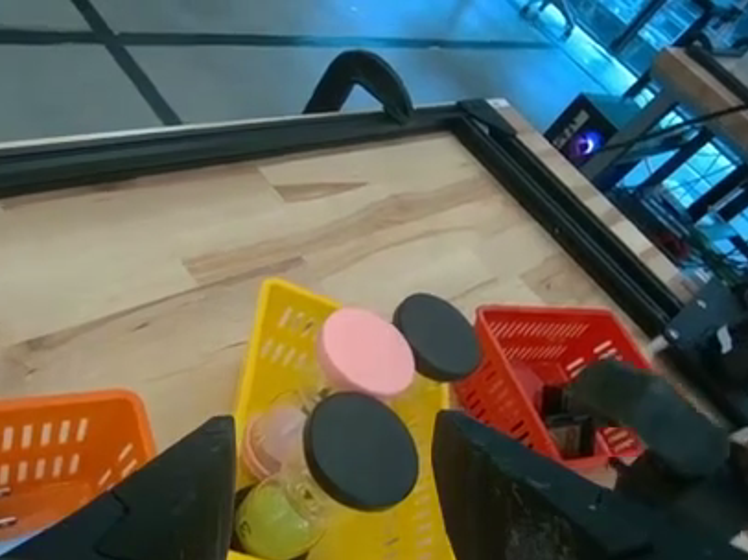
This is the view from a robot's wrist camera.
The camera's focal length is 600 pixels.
### Going by the picture, should the red basket seen at (x=538, y=341) be shifted left or right to make it less off-centre?
left

### To fix the centring error on the orange basket seen at (x=56, y=448), should the camera be rotated left or right?
left

